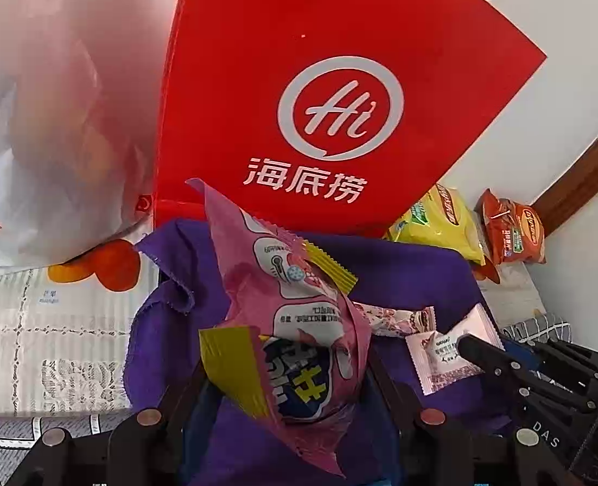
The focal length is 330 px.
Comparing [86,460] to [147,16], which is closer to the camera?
[86,460]

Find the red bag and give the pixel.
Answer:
(323,82)

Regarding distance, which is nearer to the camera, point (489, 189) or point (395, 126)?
point (395, 126)

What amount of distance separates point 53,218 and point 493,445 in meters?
0.251

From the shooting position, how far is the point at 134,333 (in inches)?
7.37

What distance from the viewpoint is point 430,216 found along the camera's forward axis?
0.376m

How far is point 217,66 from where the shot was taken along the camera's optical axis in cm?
16.3

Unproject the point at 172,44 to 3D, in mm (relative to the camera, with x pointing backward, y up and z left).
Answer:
(-146, 107, 66)

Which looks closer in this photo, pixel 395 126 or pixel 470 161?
pixel 395 126

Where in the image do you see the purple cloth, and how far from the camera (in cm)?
(415,272), 34.9 cm

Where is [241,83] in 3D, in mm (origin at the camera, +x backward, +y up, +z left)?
(-176, 93, 33)

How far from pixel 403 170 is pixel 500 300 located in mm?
297

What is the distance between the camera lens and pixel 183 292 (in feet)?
0.749

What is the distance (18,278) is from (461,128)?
1.209ft

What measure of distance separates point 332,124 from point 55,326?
0.246 metres

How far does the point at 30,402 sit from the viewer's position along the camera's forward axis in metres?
0.153

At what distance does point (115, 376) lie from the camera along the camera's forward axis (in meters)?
0.195

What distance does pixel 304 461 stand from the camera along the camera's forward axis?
0.197 metres

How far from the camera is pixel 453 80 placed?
7.32 inches

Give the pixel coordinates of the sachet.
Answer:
(450,350)
